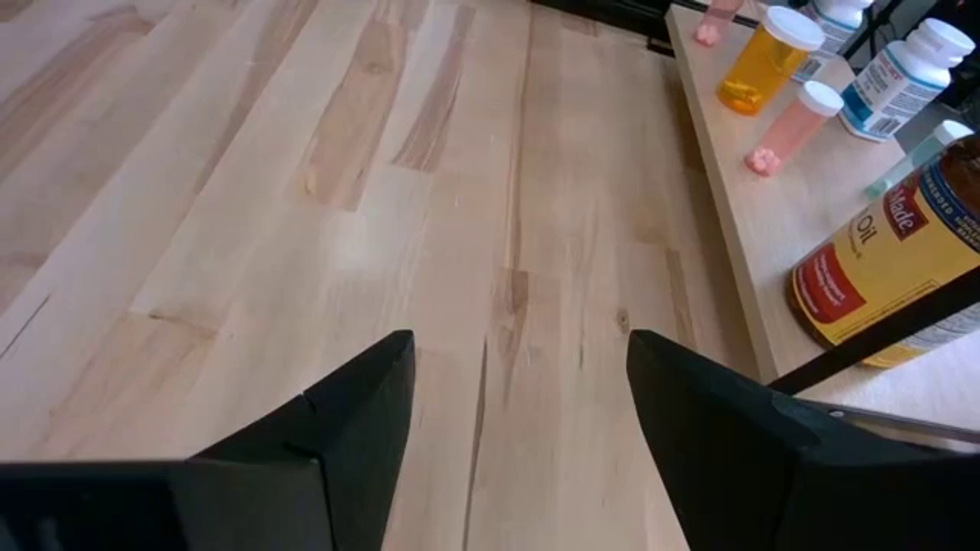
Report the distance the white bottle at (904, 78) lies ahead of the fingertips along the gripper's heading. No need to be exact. approximately 0.31m
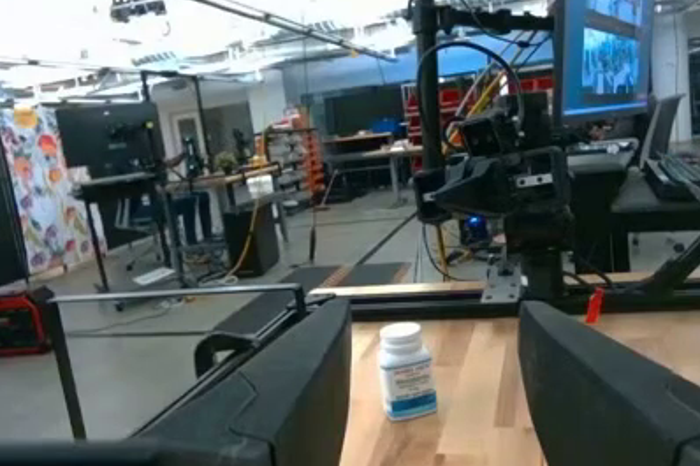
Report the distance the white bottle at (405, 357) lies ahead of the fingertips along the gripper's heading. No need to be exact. approximately 0.34m
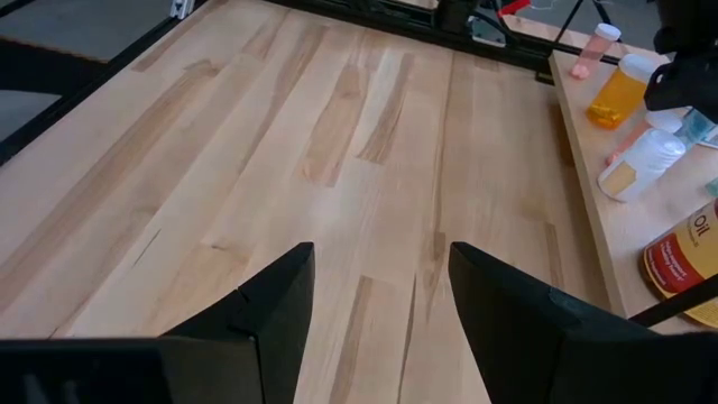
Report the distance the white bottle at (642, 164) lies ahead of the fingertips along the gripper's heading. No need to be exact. approximately 0.20m
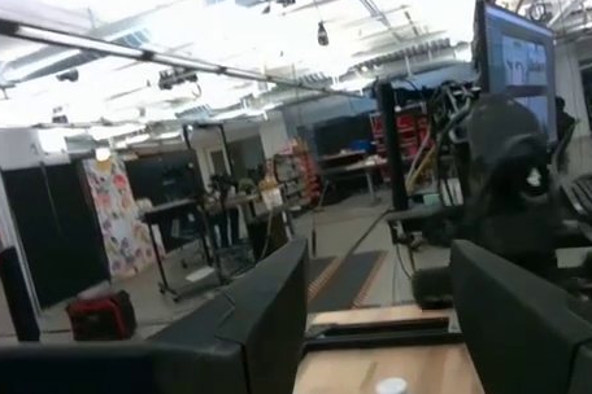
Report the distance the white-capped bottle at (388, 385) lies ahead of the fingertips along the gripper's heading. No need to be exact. approximately 0.28m
